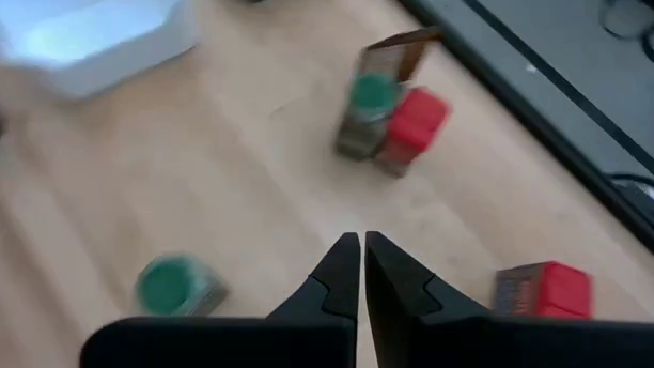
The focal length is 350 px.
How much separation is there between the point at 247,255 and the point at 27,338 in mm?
211

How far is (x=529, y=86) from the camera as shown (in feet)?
5.157

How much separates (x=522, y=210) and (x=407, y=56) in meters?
0.228

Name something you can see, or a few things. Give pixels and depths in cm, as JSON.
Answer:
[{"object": "lone green-lidded jar", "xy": [175, 287], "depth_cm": 24.6}]

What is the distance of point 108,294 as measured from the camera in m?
0.335

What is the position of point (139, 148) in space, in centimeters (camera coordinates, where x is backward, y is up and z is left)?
(-38.8, 4.1, 21.2)

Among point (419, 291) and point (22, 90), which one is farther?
point (22, 90)

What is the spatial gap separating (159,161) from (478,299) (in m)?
0.381

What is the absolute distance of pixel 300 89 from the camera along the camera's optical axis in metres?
0.436

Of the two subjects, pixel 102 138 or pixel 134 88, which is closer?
pixel 102 138

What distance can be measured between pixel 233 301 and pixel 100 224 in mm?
161

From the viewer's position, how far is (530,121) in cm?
44.1

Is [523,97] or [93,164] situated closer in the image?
[93,164]

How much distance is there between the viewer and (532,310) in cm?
30.4

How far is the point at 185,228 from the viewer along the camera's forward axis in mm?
364

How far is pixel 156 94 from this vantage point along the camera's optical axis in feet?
1.356

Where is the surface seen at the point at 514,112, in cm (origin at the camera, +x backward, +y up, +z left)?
(-44.9, 9.3, -24.5)

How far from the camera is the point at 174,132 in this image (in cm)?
39.9
